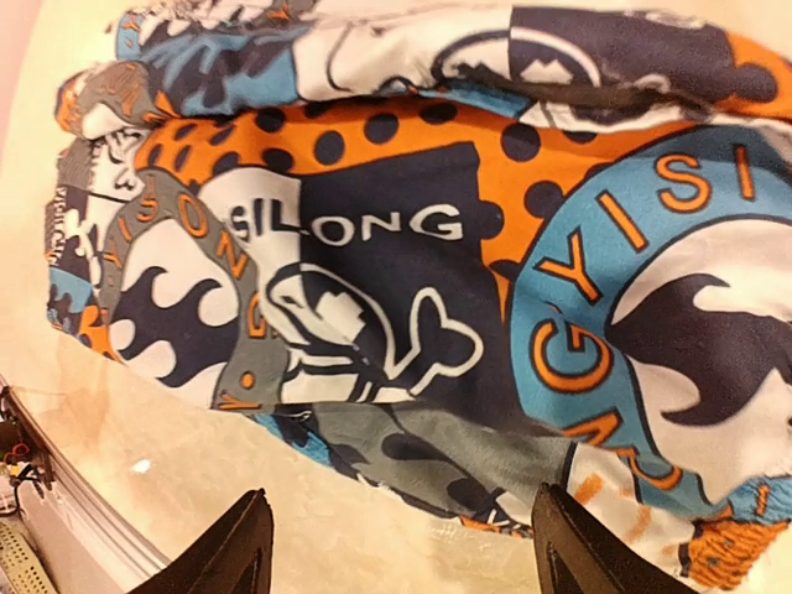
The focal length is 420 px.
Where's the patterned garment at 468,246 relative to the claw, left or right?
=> I'd say right.
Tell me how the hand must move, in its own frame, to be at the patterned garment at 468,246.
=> Shift 2.0 centimetres to the right, 4.8 centimetres up and 5.5 centimetres forward.
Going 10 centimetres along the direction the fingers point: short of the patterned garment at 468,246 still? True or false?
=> False.
